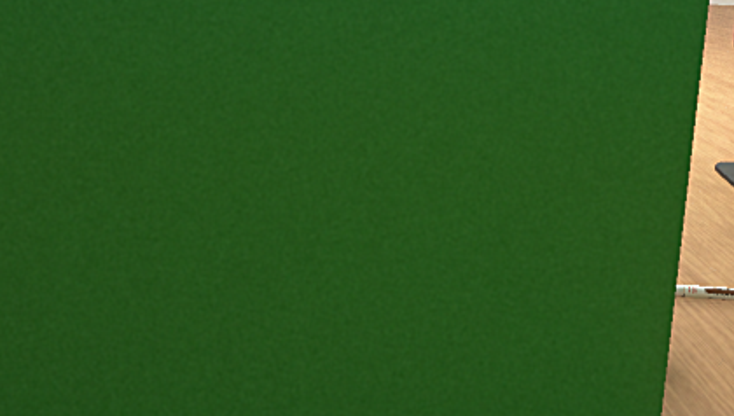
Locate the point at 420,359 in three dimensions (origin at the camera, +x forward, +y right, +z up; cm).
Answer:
(48.0, 3.0, -8.2)

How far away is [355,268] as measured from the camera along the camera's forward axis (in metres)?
0.466

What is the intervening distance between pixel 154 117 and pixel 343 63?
96 millimetres

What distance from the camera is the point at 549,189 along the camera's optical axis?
1.462ft

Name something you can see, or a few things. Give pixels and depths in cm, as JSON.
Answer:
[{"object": "pen", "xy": [729, 294], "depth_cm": 74.7}]

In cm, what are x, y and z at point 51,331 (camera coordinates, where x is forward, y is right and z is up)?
(48.8, -16.2, -6.3)

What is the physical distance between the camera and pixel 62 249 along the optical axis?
473 mm

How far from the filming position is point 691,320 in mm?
713

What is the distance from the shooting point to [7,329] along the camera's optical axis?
0.490m

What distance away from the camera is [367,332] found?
18.80 inches

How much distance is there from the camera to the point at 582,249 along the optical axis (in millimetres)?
455

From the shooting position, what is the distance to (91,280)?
1.568 ft

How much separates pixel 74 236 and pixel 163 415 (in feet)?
0.356
